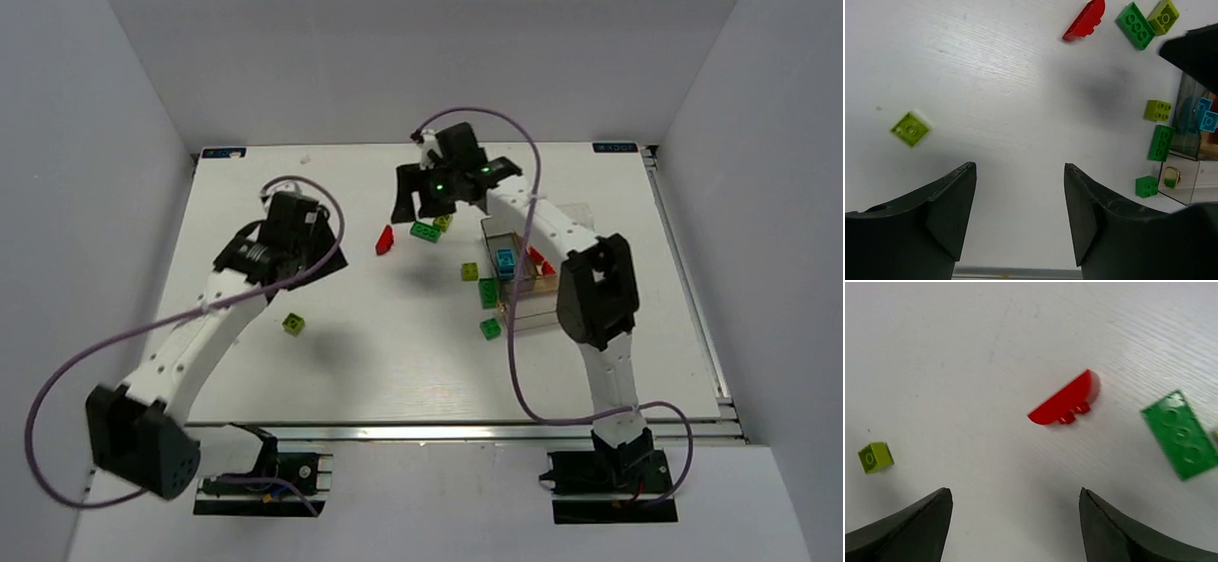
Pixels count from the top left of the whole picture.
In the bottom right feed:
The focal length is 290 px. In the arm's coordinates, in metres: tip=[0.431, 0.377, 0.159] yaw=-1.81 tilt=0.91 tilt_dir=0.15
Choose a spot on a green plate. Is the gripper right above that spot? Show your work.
Green plate: pixel (1181, 433)
Where the gripper would land: (1082, 473)
Error right in the image ≈ 0.078 m
Error up in the image ≈ 0.035 m
Image right, in the arm's axes = (cos(yaw), sin(yaw)) = (cos(-1.81), sin(-1.81)) = (-0.237, -0.972)
Image up, in the arm's axes = (-sin(yaw), cos(yaw)) = (0.972, -0.237)
Move = error right · image right + error up · image up = 0.078 · (-0.237, -0.972) + 0.035 · (0.972, -0.237) = (0.016, -0.084) m
Goal = tip + move = (0.431, 0.377) + (0.016, -0.084) = (0.447, 0.293) m
Length of the move = √(0.016² + (-0.084)²) = 0.086 m
Lined up (within 0.02 m)? 0.086 ≥ 0.02, so no
